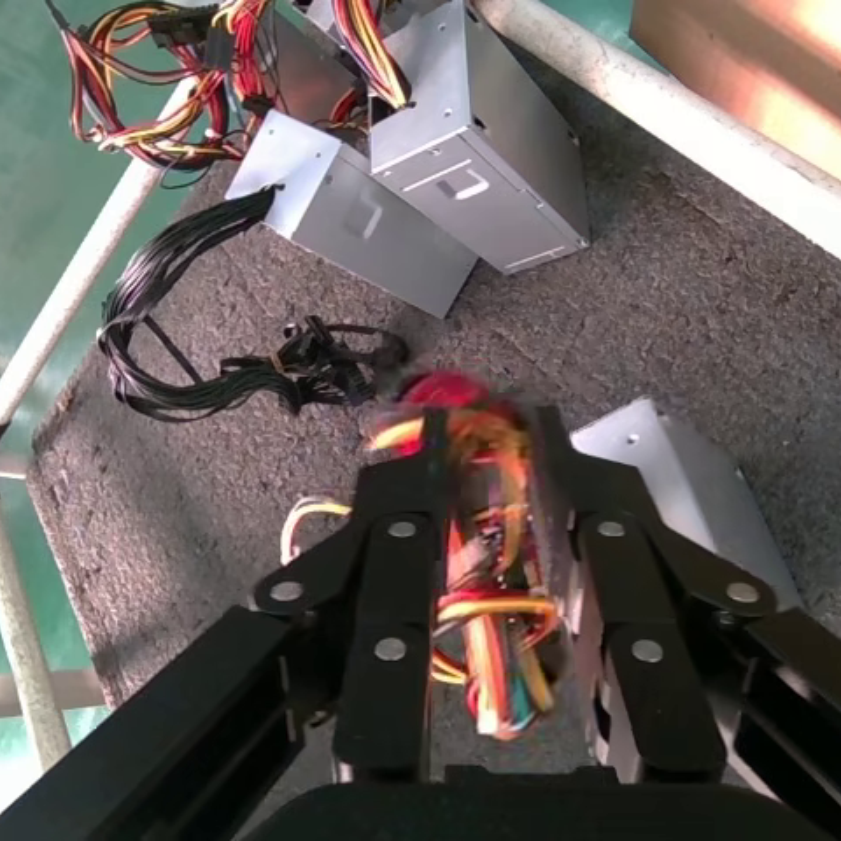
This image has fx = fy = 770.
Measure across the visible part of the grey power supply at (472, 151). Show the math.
Actual size: about 16.8 cm
Edge pixels: (386, 42), (556, 256)
Apparent size = sqrt((556 - 386)^2 + (256 - 42)^2) = 273 px
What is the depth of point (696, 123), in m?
0.39
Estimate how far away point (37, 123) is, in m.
3.15
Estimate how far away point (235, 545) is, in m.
0.65
